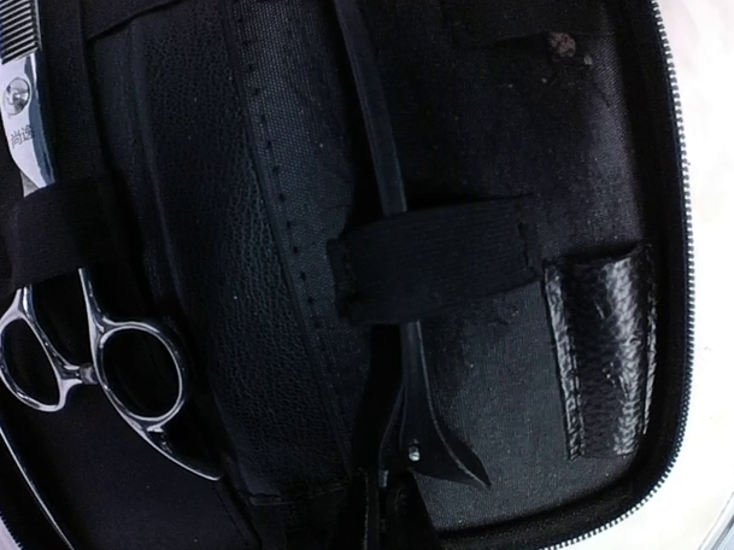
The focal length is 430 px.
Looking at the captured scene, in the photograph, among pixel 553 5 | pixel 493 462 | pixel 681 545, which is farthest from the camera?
pixel 681 545

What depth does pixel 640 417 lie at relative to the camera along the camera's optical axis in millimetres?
92

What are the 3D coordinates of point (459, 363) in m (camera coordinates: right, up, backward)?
(0.021, -0.020, -0.092)

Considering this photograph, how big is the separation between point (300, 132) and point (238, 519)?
0.097 m

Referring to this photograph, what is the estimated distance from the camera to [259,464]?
0.093 metres

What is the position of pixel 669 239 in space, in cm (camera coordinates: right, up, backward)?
(7.4, 0.9, -8.6)

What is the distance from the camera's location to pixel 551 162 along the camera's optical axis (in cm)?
8.2

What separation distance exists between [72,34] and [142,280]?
0.192ft

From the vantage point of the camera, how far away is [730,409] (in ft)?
0.342

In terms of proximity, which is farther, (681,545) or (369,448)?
(681,545)

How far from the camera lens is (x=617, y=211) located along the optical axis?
84mm

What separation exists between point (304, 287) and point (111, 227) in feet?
0.141

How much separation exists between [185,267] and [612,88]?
0.102m

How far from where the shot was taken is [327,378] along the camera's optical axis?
0.294 feet

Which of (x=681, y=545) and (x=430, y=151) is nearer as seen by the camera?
(x=430, y=151)

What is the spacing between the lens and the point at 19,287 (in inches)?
2.87

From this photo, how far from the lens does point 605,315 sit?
8.5 cm

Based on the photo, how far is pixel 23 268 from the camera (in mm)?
72

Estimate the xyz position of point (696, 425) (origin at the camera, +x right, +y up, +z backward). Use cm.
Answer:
(10.8, -4.9, -10.5)

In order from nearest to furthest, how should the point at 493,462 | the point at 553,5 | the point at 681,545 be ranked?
the point at 553,5, the point at 493,462, the point at 681,545

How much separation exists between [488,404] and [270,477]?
0.055 metres

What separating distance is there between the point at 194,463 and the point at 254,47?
0.306 feet
